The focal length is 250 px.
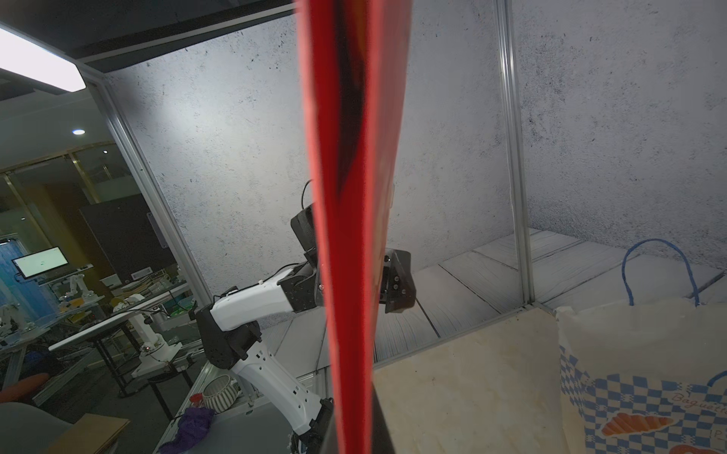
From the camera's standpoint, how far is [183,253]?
0.68m

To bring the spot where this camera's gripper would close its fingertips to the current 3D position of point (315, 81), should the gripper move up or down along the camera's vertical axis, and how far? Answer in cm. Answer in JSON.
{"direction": "up", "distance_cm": 7.9}

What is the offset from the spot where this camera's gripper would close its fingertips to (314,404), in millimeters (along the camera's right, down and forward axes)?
(-95, 266, 436)

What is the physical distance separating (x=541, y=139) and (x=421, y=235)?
398 mm

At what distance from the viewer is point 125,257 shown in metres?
0.74

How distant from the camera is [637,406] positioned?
1.025 feet

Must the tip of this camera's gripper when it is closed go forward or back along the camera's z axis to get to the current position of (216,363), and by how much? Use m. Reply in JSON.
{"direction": "forward", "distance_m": 0.391}

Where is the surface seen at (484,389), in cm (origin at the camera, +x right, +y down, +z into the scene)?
(31.2, 34.3, 63.2)

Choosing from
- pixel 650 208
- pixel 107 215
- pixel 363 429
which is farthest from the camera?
pixel 107 215

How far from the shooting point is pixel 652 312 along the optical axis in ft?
1.32

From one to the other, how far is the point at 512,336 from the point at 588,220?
1.164 feet

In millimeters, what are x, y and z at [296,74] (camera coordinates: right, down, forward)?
(-153, -383, 623)

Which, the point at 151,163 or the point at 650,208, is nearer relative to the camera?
the point at 650,208

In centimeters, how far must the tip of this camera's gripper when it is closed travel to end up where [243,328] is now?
47.0

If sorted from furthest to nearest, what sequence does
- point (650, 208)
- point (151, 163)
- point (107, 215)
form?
point (107, 215) → point (151, 163) → point (650, 208)

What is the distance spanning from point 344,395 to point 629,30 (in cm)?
76.0

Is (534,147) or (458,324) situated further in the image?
(458,324)

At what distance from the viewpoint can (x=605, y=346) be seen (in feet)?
1.27

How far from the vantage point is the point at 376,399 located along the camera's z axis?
0.09 meters

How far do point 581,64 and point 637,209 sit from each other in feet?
1.04

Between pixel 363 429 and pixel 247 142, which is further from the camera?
pixel 247 142

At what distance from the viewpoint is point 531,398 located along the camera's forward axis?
1.909ft

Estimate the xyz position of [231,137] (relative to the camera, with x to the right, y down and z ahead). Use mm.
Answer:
(-322, -243, 639)

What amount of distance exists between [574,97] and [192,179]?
3.081 ft

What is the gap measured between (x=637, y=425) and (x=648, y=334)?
15.9 cm

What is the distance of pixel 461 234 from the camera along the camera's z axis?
2.675 feet

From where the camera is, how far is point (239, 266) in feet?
2.39
